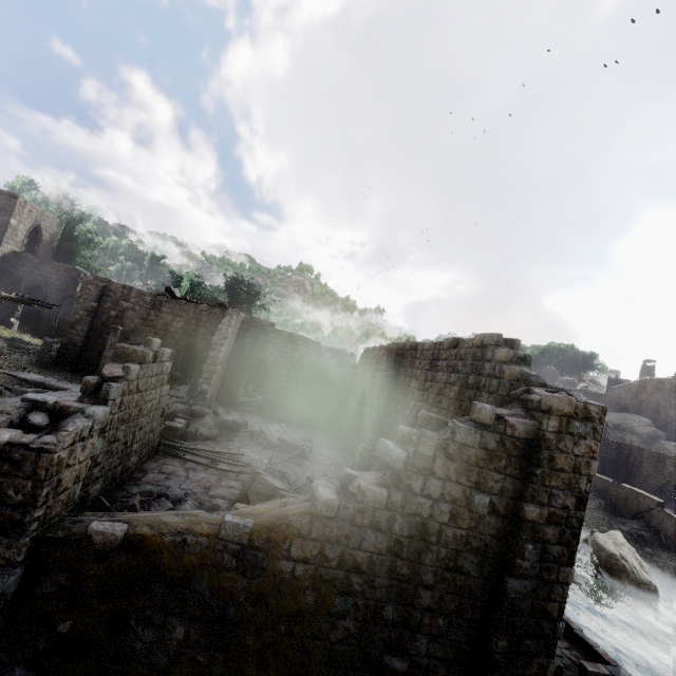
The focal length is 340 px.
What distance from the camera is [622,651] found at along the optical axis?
17656 millimetres

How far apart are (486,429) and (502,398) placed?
2151 mm

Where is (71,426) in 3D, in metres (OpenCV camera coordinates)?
(-4.53, 1.50, 5.74)

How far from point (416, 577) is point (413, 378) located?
8535 millimetres

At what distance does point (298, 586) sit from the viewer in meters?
6.16

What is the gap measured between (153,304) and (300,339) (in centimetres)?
1083

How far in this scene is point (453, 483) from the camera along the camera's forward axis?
6.76m

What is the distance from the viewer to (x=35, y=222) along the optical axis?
30516 mm

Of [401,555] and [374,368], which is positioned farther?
[374,368]

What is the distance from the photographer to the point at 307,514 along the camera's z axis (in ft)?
20.7

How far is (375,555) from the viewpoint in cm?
648

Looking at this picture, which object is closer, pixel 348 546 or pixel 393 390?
pixel 348 546

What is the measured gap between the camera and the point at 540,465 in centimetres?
671

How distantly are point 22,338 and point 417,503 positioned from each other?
32.2 meters

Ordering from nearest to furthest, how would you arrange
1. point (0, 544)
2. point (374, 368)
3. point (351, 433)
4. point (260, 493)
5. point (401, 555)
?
point (0, 544), point (401, 555), point (260, 493), point (374, 368), point (351, 433)

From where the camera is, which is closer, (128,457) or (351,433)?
(128,457)

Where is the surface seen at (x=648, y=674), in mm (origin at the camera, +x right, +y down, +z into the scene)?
(15019, 16298, 16375)

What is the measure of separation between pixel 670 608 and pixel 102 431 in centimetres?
3458

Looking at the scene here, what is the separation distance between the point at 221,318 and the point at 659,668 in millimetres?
31955

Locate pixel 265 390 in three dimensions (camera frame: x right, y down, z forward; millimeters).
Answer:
(-5472, 3954, 25562)

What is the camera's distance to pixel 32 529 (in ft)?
17.1

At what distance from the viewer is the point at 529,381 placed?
26.8 feet

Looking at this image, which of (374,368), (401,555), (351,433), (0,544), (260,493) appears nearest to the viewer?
(0,544)
